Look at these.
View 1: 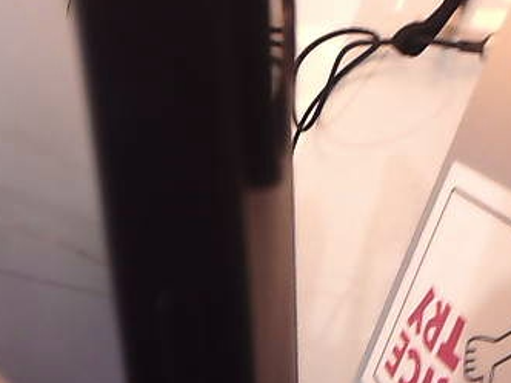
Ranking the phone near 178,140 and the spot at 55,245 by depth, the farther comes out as the spot at 55,245.
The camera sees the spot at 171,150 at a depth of 56 mm.
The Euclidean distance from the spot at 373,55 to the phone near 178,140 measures 378 mm.
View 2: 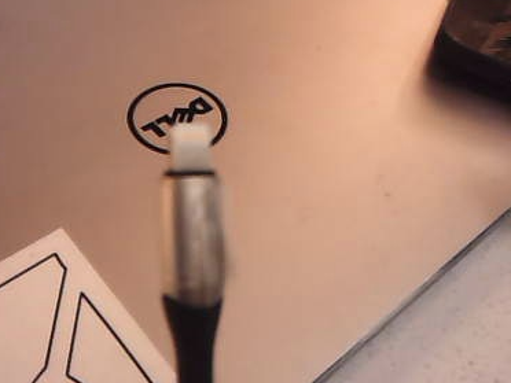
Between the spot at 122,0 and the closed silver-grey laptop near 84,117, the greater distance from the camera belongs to the spot at 122,0.
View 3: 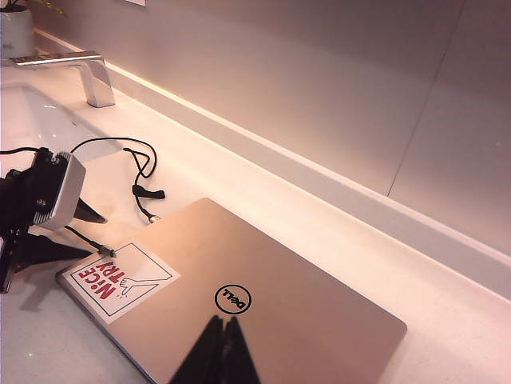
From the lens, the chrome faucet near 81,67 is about 770 mm away.
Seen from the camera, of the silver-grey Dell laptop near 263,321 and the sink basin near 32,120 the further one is the sink basin.
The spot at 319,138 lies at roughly 599 mm from the camera.
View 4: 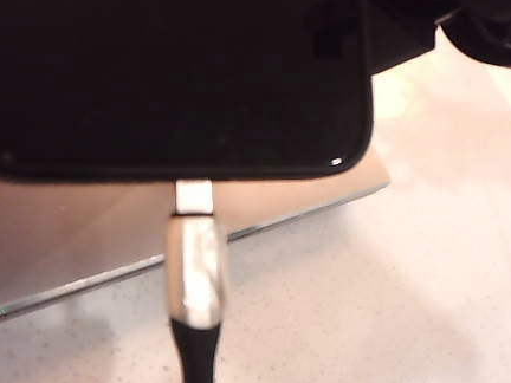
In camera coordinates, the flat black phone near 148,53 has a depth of 86 mm.
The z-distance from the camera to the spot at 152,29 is 87 mm.
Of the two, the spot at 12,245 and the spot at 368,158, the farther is the spot at 368,158.
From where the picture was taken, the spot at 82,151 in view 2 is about 237 mm away.
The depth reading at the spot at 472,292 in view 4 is 323 mm.
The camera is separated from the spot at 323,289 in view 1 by 378 mm.
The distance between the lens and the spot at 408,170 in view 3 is 524 mm.
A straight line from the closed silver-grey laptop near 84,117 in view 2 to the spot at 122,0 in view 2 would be 76 mm long.
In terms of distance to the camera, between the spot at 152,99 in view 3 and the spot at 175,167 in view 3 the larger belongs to the spot at 152,99 in view 3.
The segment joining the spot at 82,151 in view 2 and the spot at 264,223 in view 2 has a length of 75 mm.
